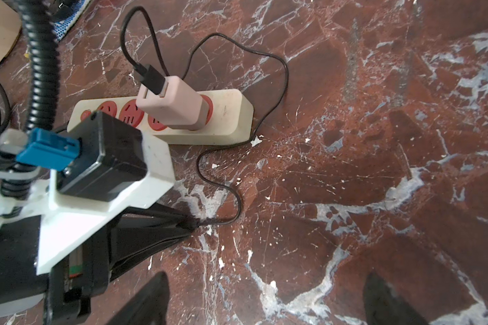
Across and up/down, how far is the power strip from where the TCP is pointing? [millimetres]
left 37 mm, up 4 mm
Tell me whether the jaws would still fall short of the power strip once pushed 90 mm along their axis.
yes
